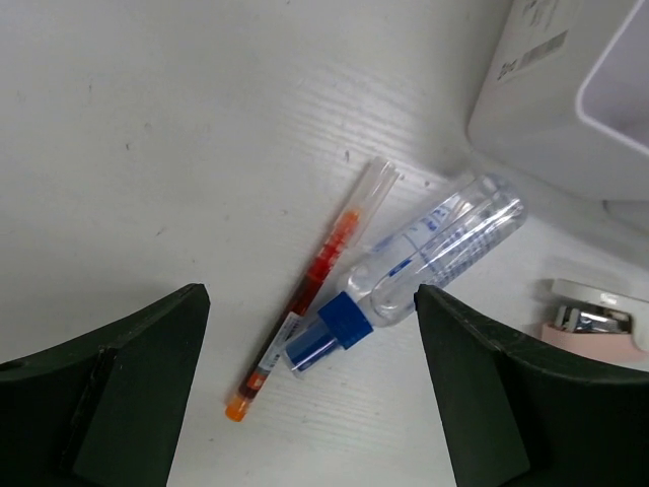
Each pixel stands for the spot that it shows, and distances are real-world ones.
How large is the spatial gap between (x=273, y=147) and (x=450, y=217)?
94mm

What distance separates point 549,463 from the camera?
0.222 ft

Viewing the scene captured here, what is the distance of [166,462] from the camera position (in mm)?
113

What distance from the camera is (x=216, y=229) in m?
0.18

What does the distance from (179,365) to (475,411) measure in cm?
8.6

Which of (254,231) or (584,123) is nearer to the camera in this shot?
(584,123)

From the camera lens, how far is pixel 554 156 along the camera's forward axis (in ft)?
0.58

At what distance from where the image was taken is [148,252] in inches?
6.88

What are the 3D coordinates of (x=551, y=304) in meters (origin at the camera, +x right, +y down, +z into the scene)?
(0.126, 0.031, 0.223)

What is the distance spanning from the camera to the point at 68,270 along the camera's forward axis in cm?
16.8

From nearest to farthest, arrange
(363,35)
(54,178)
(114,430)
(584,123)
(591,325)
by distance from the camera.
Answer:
(114,430) → (584,123) → (54,178) → (363,35) → (591,325)

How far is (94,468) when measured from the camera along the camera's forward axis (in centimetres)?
7.9

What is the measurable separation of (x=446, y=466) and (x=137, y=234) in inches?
7.92

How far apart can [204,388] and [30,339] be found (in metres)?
0.08

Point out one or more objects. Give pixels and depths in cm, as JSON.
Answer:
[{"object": "red pen", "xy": [315, 275], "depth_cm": 18.7}, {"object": "blue-white tube", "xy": [436, 255], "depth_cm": 18.8}]

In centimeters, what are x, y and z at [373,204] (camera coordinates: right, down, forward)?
(2.3, -2.2, 19.5)

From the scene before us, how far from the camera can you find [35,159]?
162 mm

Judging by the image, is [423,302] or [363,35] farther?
[363,35]
